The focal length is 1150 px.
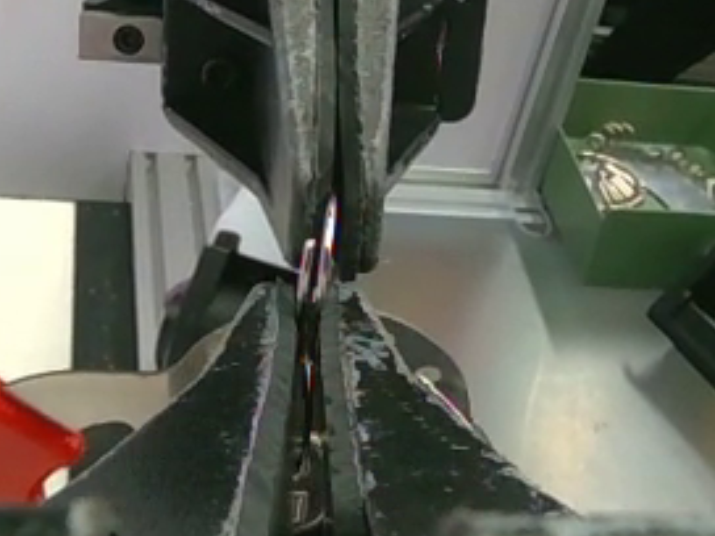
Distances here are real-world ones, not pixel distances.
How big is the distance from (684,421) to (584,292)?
0.123 meters

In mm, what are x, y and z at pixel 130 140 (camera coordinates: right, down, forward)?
(-165, -93, 819)

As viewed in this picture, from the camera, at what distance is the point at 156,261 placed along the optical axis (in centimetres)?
74.3

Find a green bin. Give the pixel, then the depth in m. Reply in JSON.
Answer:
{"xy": [676, 161], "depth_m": 0.964}

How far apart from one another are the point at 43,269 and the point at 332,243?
0.591 m

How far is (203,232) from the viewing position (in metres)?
0.775

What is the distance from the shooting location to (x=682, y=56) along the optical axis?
234.3 cm

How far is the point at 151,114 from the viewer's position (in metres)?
0.812

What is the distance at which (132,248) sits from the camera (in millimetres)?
751

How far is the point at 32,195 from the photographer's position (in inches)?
32.71

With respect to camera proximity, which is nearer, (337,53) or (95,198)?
(337,53)

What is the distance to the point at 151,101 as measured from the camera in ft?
2.638

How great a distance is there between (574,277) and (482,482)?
29.57 inches

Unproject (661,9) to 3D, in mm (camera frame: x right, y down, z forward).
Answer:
(632, -541, 2356)

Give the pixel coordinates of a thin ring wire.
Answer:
[327, 245]

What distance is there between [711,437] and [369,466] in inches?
26.57

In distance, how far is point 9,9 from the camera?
2.425 feet
